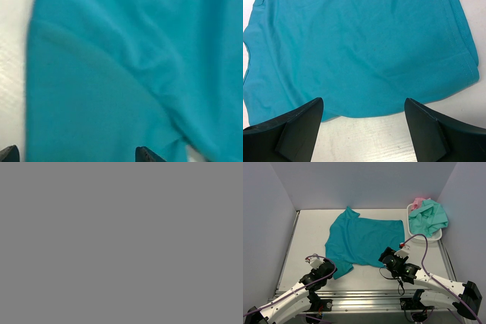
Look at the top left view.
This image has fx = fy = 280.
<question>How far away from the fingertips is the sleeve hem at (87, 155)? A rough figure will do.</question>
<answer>approx. 74 millimetres</answer>
